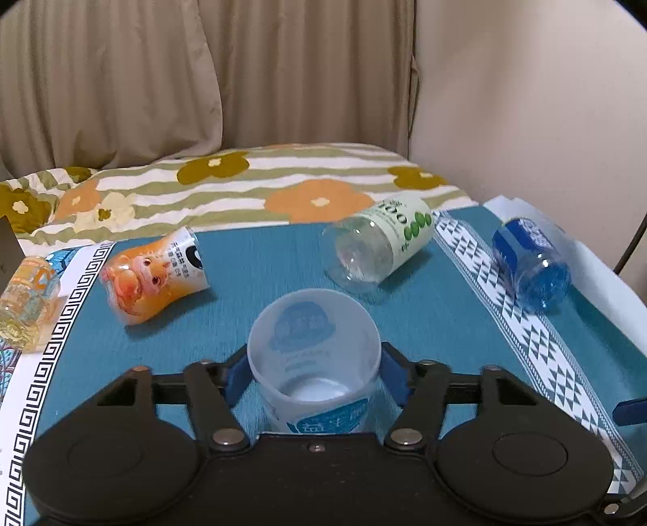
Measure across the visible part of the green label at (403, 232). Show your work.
True size ≈ 5.4 cm
Edges: (384, 200), (416, 252)
Size in pixels = √((416 − 384)² + (252 − 200)²) = 61 px
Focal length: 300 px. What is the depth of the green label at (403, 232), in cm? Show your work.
Depth = focal length × true size ÷ size in pixels = 300 × 5.4 ÷ 61 = 26.6 cm
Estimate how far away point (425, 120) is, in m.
1.131
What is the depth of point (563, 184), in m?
0.584
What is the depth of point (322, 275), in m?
0.275
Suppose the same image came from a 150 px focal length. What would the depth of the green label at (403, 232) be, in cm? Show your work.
Depth = focal length × true size ÷ size in pixels = 150 × 5.4 ÷ 61 = 13.3 cm
